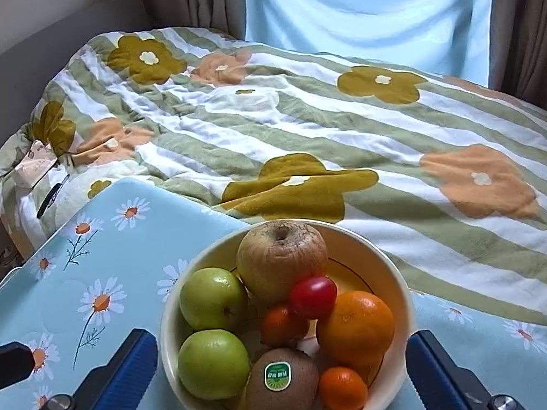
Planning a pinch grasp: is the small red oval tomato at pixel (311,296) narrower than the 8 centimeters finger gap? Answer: yep
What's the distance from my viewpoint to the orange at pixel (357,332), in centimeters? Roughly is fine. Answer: 22
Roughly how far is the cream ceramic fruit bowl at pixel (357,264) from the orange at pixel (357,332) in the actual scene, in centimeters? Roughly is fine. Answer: 9
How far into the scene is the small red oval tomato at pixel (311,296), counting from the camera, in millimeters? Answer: 226
